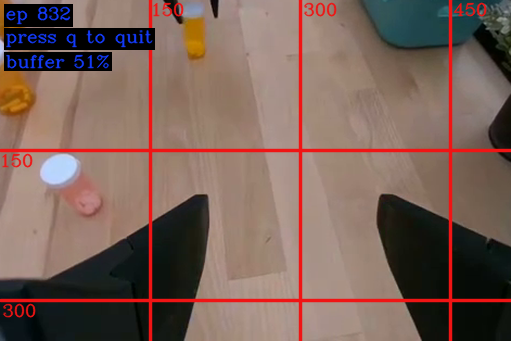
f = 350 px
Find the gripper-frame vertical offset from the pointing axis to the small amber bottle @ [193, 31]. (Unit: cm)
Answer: up 3.9 centimeters
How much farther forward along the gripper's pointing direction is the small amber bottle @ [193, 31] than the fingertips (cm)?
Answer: 31.0 centimeters
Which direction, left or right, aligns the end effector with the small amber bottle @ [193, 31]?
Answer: left
